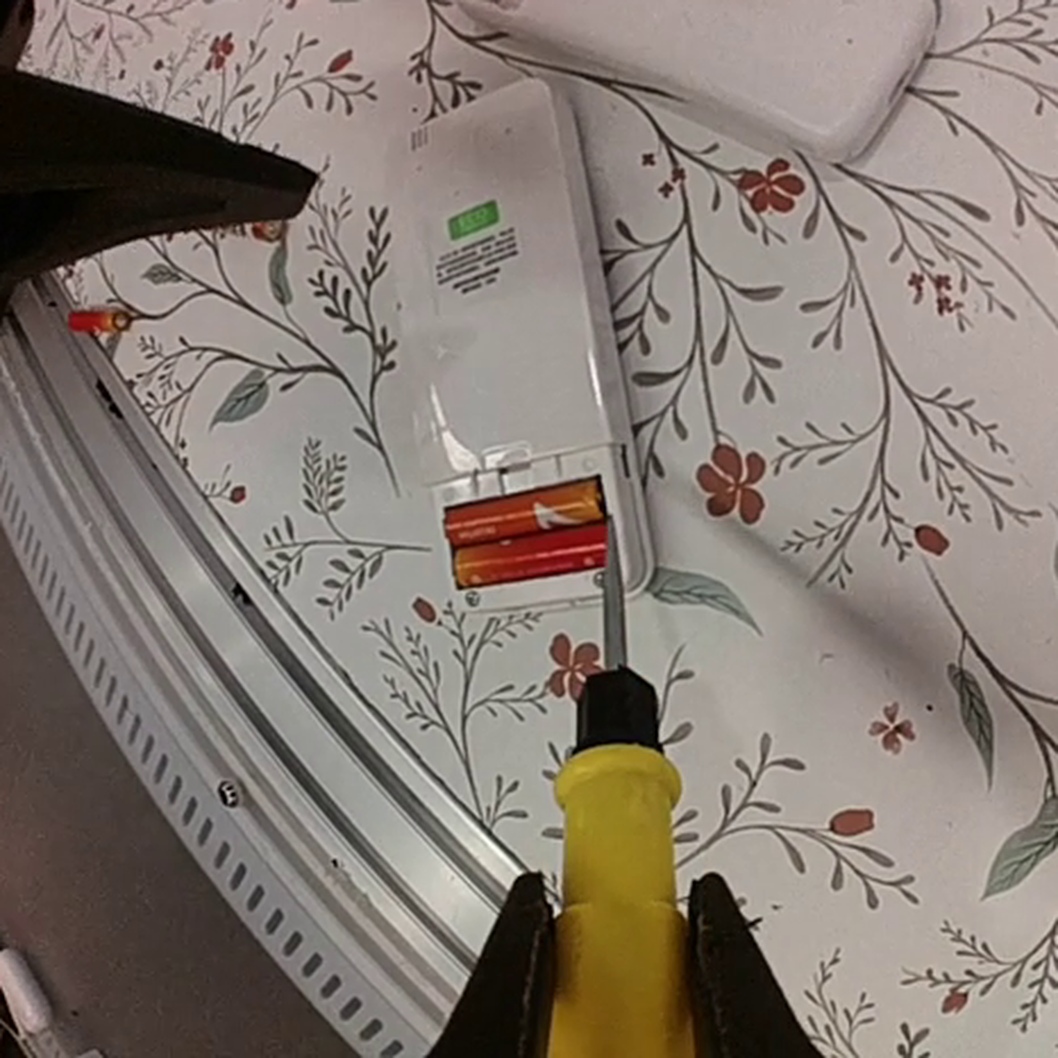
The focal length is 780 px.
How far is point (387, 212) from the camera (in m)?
0.221
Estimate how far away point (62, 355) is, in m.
0.297
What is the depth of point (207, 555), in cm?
25.2
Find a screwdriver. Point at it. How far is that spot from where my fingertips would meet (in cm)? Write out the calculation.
Where the fingertips would meet: pixel (622, 906), depth ~ 9.3 cm
Screwdriver: pixel (620, 988), depth ~ 7.0 cm
Forward = object depth - fingertip depth = 7.0 - 9.3 = -2.3 cm
Right of the fingertips ~ 0.0 cm
Down from the fingertips ~ -0.2 cm
Total distance = sqrt(forward**2 + right**2 + down**2) = sqrt((-2.3)**2 + 0.0**2 + (-0.2)**2) = 2.3 cm
